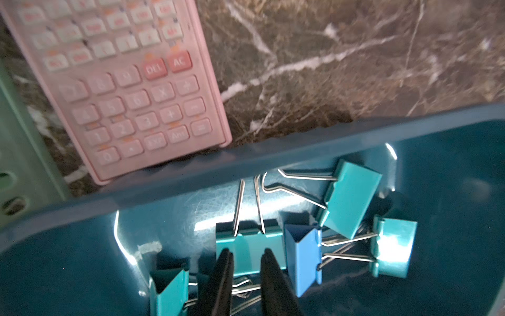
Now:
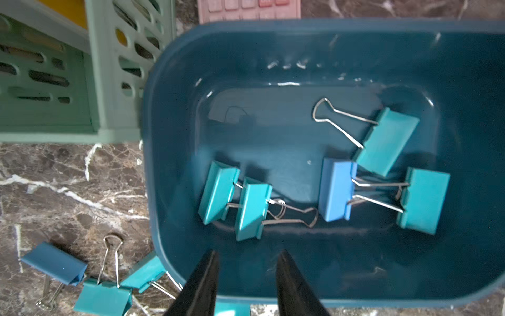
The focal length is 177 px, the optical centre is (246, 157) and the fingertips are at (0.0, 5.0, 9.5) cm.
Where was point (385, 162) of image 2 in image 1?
[352, 223]
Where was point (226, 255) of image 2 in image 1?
out of view
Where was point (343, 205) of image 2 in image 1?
[313, 270]
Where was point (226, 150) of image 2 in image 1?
[166, 249]
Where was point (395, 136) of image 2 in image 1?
[360, 194]
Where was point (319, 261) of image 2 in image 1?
out of view
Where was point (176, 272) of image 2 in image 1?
out of view
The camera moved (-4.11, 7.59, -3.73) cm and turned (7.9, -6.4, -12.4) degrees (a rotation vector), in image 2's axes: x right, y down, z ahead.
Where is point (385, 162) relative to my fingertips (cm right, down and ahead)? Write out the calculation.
Match in image 1: (352, 223)
Lens distortion: small
Without the rotation = (352, 223) rotated by (-7.9, 6.4, 12.4) degrees = (368, 287)
Disparity in y = 287 - 162 = 125 px
Pixels from centre = 287 - 157 = 130 px
Depth = (focal length · move down - pixels from centre · move ahead) / disparity = (177 · 7.59 - 130 · (-3.73)) / 125 = (1343.43 - (-484.9)) / 125 = 1828.33 / 125 = 14.6 cm
Right of the camera = (x - centre x) · depth / focal length = (385 - 246) · 14.6 / 177 = 11.5 cm
Down from the camera = (y - centre y) · depth / focal length = (162 - 157) · 14.6 / 177 = 0.4 cm
Offset = (right, down, depth) - fingertips = (11.5, 0.4, 14.6) - (0.0, 5.0, 9.5) = (11.5, -4.6, 5.1) cm
Between the fingers? no
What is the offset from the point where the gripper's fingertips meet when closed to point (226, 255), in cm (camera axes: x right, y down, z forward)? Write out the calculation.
Match in image 1: out of view, so can't triangulate
Depth by eye ≈ 15.4 cm
Right of the camera ≈ -1.7 cm
Down from the camera ≈ 8.0 cm
Offset = (right, down, depth) - fingertips = (-1.7, 8.0, 15.4) - (0.0, 5.0, 9.5) = (-1.7, 3.0, 5.9) cm
Between the fingers? no
